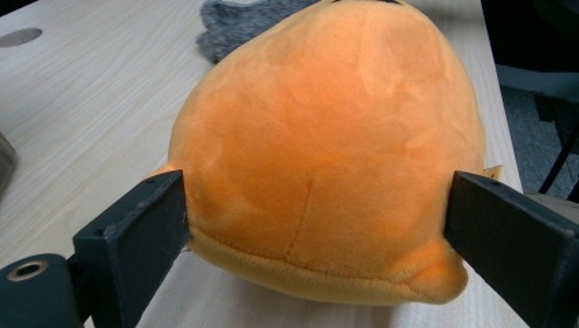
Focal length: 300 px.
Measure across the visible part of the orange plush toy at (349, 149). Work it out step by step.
Physical span ~ 10.4 cm
Edge pixels: (175, 123), (482, 169)
Span in pixels = sqrt((482 - 175)**2 + (169 - 123)**2) = 310 px
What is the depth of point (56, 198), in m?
0.189
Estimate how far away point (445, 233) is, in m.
0.091
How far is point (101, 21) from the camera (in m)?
0.372
